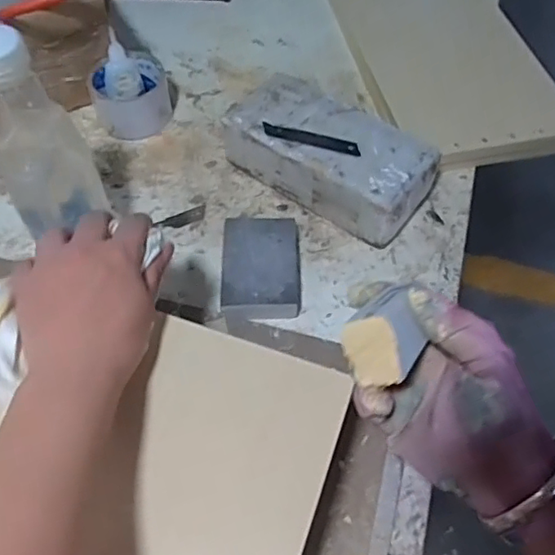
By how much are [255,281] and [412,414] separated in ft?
0.734

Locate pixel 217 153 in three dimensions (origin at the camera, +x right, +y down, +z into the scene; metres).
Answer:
(-0.068, -0.140, 0.653)

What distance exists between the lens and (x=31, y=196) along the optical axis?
45.5 centimetres

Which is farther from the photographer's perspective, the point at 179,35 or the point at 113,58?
the point at 179,35

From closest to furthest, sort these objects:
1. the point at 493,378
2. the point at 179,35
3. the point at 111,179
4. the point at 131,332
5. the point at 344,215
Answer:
1. the point at 493,378
2. the point at 131,332
3. the point at 344,215
4. the point at 111,179
5. the point at 179,35

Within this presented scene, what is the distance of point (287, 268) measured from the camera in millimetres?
534

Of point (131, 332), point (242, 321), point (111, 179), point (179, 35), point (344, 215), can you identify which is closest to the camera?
point (131, 332)

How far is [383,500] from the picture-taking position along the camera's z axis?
16.94 inches

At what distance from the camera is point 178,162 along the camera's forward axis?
2.120ft

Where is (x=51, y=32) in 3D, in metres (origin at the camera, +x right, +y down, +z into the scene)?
(-0.238, -0.257, 0.604)

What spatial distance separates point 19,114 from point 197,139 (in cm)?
25.5

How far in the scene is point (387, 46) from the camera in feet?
2.750

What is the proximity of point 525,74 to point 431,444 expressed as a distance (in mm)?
529

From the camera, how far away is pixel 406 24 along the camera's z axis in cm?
85.1

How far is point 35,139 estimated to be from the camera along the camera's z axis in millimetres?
447

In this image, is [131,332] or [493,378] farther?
[131,332]

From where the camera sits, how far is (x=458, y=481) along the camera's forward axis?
0.312 metres

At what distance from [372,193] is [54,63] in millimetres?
383

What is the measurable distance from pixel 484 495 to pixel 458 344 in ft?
0.264

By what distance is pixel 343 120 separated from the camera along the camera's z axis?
589mm

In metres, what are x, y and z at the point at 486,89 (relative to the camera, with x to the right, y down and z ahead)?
(0.257, -0.231, 0.707)

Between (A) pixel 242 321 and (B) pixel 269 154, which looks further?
(B) pixel 269 154

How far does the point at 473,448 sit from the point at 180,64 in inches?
24.20
